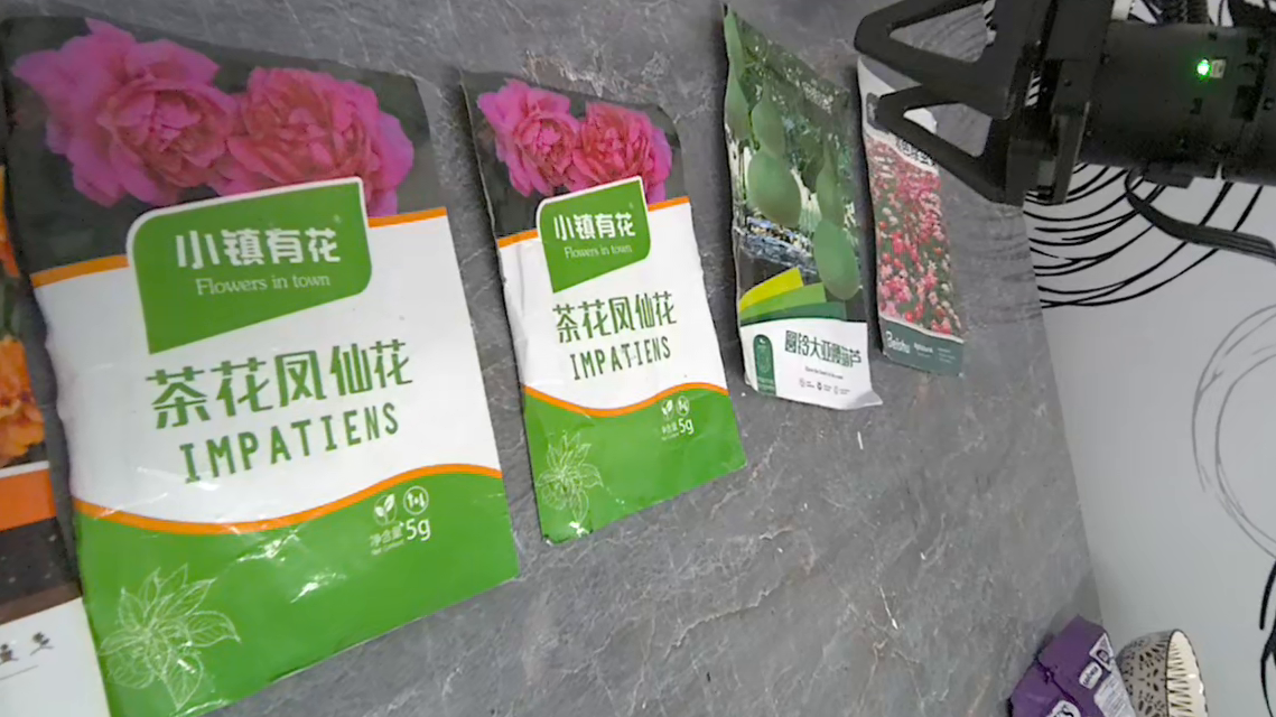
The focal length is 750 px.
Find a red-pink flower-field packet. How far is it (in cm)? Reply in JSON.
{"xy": [240, 260], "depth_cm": 18.5}
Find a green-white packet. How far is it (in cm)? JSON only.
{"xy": [627, 409], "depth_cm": 27.3}
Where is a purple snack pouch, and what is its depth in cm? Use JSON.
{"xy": [1069, 704], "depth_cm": 49.1}
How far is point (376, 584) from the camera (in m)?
0.201
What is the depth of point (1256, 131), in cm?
29.4
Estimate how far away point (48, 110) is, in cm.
16.3
